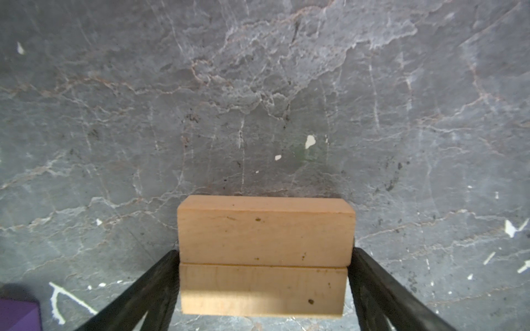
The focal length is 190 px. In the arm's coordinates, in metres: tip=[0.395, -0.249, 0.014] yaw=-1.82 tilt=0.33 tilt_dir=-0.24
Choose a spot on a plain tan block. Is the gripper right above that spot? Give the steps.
Plain tan block: at (219, 290)
Where the gripper would land: (262, 264)
Offset right in the picture ~ -0.019 m
Offset up in the picture ~ -0.003 m
Picture right, in the arm's axes = (cos(yaw), sin(yaw)) = (cos(-1.82), sin(-1.82)) = (-0.247, -0.969)
Picture up, in the arm's axes = (-sin(yaw), cos(yaw)) = (0.969, -0.247)
Move = offset right * picture right + offset up * picture up = -0.019 * (-0.247, -0.969) + (-0.003) * (0.969, -0.247) = (0.002, 0.019) m
Target = tip + move = (0.395, -0.249) + (0.002, 0.019) = (0.397, -0.230) m
Distance to move = sqrt(0.002**2 + 0.019**2) = 0.019 m
Lined up (within 0.02 m)? 0.019 < 0.02, so yes
